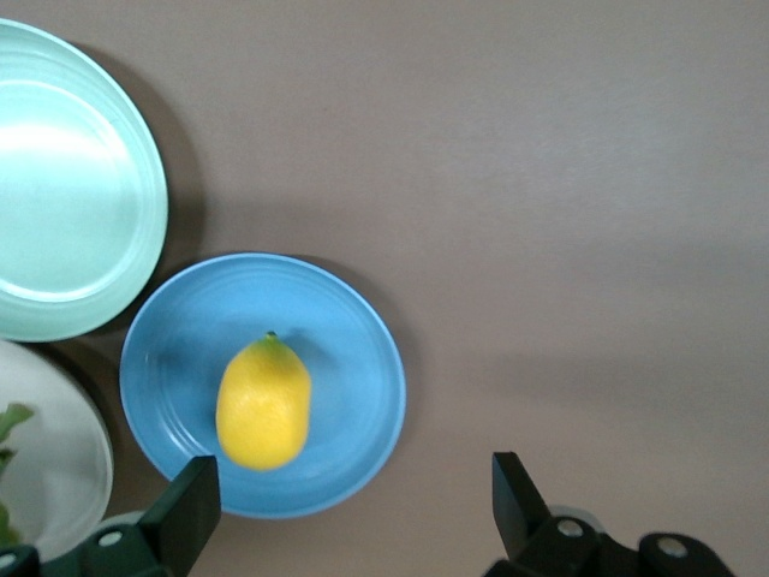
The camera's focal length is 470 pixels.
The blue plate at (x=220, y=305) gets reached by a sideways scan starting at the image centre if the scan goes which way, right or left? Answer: left
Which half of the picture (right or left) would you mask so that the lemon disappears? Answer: left
